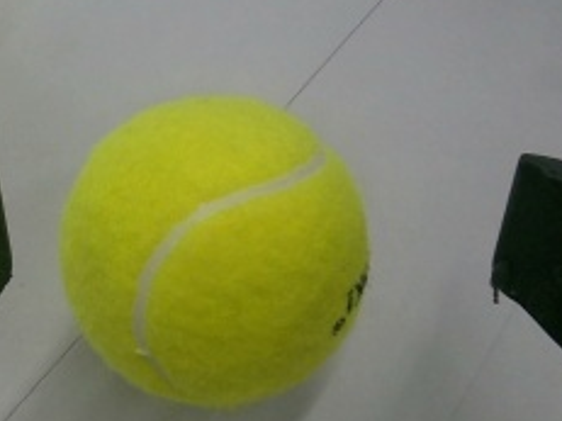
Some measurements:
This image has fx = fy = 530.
How far off is the tennis ball at pixel (x=217, y=247) from whoever took this picture, in centimeters? Leave out the unit.

8.7

The tennis ball at pixel (x=217, y=247) width, in centimeters? Leave out the unit.

5.9

